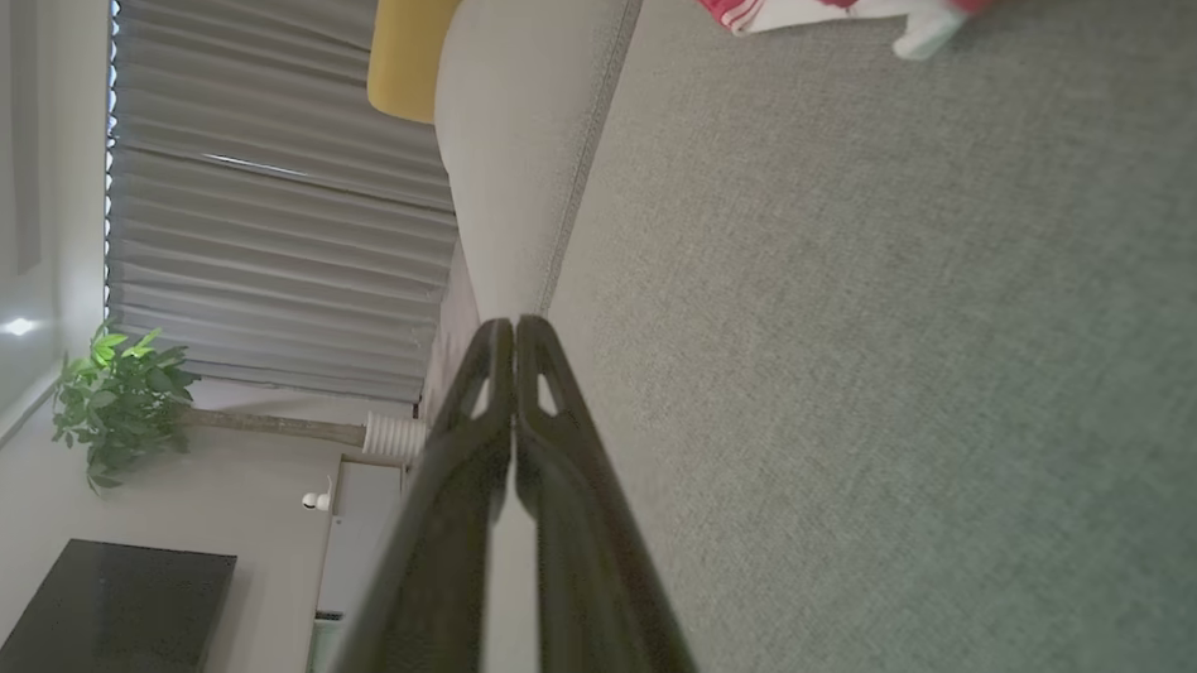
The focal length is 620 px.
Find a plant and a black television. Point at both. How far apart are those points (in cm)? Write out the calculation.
Plant: at (124, 394), depth: about 309.8 cm
Black television: at (116, 616), depth: about 233.5 cm
Gap in the image plane: about 84.2 cm
Depth gap = 309.8 - 233.5 = 76.3 cm
Straight-line distance = sqrt(gap in the image plane^2 + depth gap^2) = sqrt(84.2^2 + 76.3^2) = 113.6 cm
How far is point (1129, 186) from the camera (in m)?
0.108
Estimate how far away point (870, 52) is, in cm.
17.2
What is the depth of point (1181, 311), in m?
0.099
